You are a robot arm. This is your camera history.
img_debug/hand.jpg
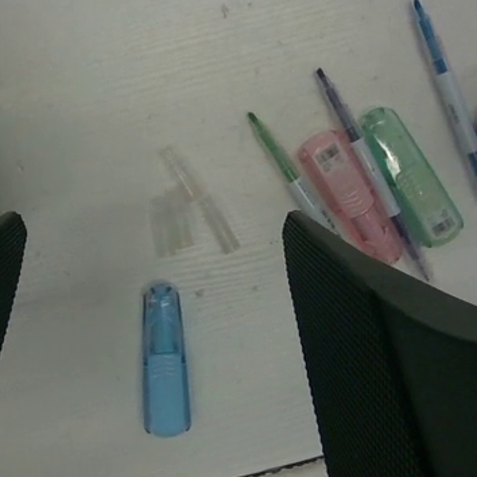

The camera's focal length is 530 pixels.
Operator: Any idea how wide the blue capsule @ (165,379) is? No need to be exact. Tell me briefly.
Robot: Around 23 mm, I'd say.
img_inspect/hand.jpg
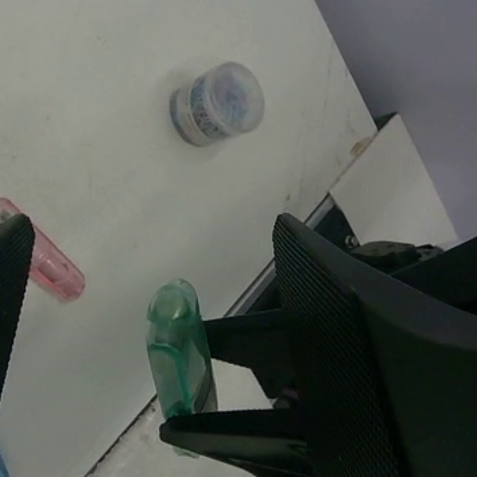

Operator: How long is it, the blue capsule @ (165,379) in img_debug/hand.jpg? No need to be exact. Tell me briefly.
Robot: About 86 mm.
